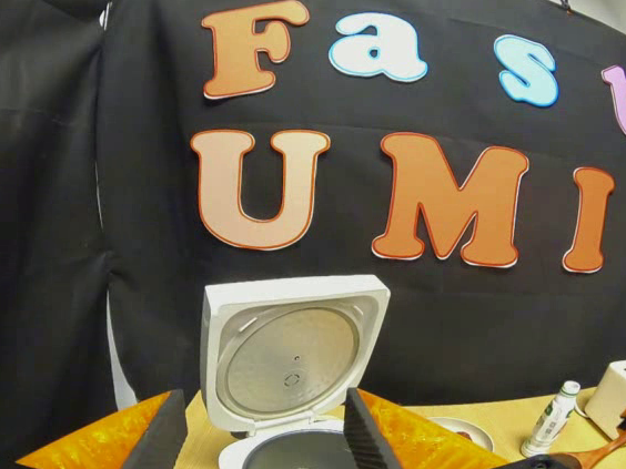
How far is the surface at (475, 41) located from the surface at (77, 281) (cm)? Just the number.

114.3

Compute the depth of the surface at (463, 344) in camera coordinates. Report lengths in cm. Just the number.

72.5

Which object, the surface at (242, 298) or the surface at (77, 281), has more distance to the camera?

surface at (77, 281)

